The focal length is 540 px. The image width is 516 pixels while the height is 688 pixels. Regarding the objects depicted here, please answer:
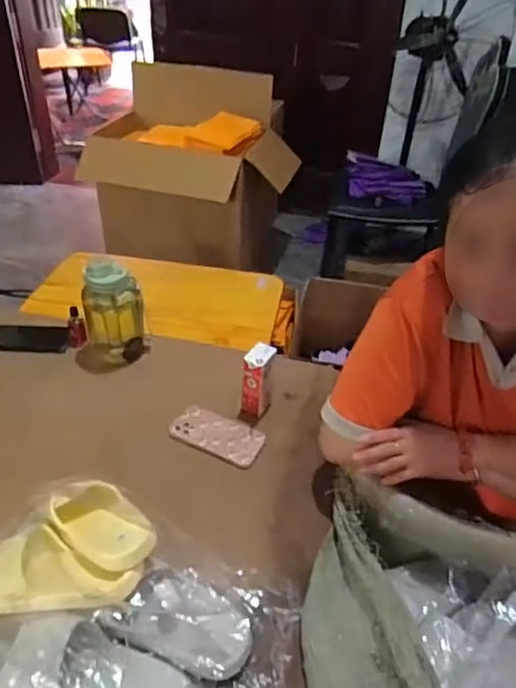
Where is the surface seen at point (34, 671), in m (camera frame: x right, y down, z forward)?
(-0.252, 0.369, 0.613)

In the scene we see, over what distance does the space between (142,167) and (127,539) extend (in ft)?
5.42

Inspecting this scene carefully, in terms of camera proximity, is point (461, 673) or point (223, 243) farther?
point (223, 243)

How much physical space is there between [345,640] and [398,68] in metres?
2.06

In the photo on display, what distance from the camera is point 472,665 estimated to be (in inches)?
23.61

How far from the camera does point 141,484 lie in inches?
44.87

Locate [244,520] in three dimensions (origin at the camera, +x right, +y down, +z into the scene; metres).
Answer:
(-0.027, 0.356, 1.094)

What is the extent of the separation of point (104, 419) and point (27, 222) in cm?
172.3

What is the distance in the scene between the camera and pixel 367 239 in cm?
219.1

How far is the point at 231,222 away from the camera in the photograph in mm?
1992

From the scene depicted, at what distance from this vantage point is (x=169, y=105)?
2.16m

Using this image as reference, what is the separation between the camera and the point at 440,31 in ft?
6.21

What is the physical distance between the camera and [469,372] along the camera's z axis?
75.7 centimetres

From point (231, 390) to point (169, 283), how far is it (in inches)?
10.67

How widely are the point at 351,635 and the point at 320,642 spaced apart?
0.04 metres

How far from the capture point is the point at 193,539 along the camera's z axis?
1.08 metres

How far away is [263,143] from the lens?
2101mm

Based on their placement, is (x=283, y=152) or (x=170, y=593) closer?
(x=170, y=593)

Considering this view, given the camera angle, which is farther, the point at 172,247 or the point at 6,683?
the point at 172,247

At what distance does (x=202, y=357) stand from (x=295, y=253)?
1.35 m

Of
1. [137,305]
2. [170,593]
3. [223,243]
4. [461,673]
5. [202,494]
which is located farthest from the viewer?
[223,243]

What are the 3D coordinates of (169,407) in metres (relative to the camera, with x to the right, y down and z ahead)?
(-0.192, 0.138, 1.179)

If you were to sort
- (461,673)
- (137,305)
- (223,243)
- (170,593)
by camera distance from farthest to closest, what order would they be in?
1. (223,243)
2. (137,305)
3. (170,593)
4. (461,673)
